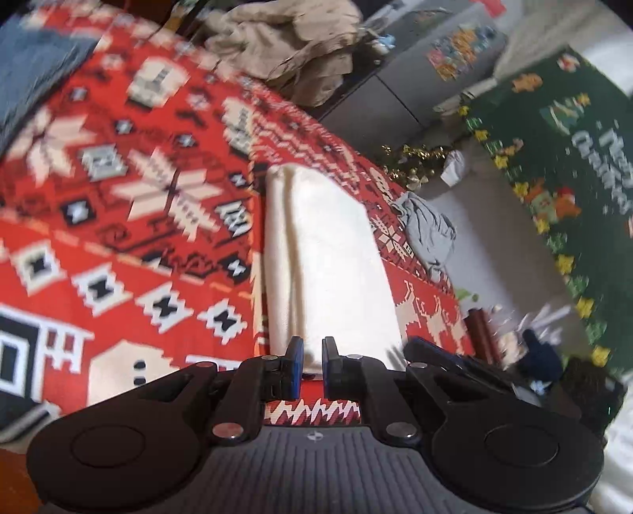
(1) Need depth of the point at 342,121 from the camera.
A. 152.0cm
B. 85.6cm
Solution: A
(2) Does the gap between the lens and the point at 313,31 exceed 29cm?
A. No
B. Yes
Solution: B
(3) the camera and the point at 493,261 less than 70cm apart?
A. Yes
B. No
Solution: B
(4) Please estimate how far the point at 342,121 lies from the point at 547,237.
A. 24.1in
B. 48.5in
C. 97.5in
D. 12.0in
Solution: B
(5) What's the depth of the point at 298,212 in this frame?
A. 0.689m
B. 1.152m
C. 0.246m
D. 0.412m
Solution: C
